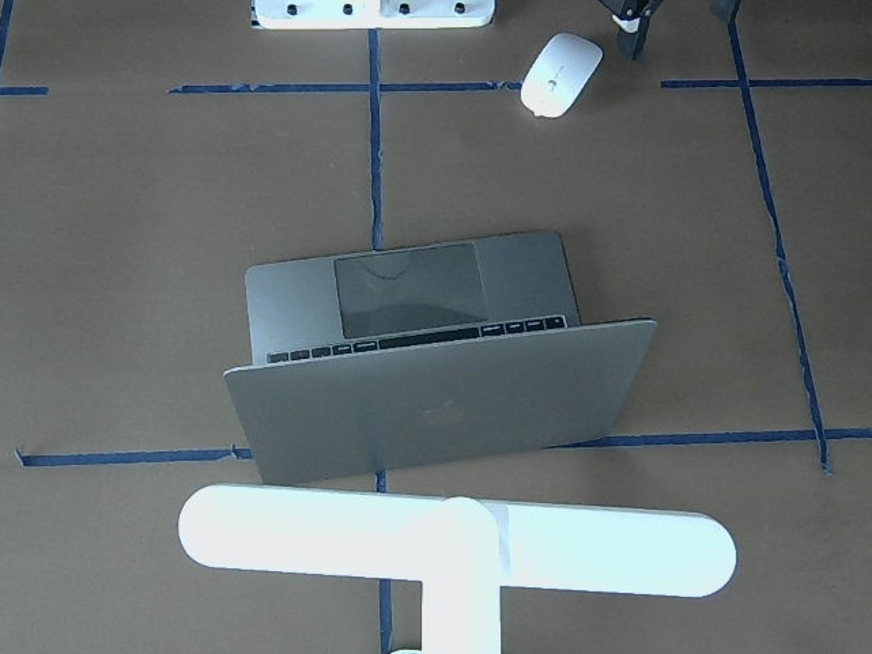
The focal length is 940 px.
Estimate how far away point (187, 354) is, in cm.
86.4
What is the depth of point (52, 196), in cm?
92.5
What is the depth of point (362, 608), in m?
0.778
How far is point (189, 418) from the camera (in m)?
0.840
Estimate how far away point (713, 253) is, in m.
0.931
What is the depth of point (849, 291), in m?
0.925
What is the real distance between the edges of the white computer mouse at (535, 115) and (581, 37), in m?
0.109
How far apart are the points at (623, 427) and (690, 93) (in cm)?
39.5
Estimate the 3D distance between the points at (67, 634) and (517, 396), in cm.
41.1
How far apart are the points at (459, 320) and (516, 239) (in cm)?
10.6
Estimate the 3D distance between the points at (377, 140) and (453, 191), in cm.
9.8
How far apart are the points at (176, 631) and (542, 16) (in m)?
0.741
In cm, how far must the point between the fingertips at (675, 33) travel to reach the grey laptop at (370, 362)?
33.5
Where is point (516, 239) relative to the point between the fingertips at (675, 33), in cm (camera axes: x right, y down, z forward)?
-10.2, 13.2, 22.0
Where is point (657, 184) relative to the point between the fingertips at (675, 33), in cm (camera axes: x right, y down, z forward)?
4.7, 6.9, 26.6
